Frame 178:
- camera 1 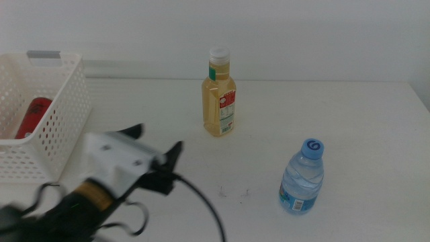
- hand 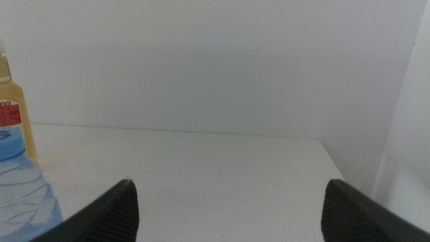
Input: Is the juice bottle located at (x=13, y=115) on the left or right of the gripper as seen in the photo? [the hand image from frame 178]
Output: left
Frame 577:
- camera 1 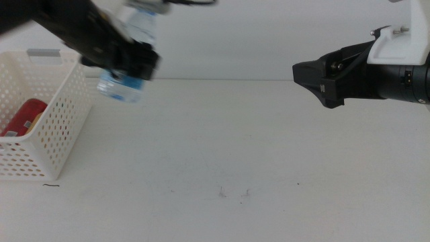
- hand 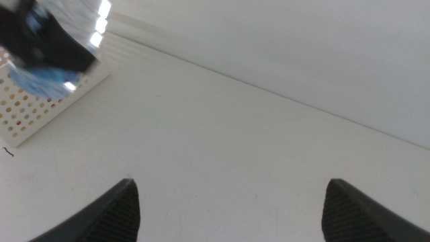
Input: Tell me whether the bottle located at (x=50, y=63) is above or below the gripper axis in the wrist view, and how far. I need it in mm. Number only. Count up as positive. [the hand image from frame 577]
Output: 23
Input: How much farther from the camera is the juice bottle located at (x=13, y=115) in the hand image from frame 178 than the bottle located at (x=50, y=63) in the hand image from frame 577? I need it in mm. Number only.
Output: 132
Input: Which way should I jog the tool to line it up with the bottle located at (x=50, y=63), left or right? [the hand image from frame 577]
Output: left
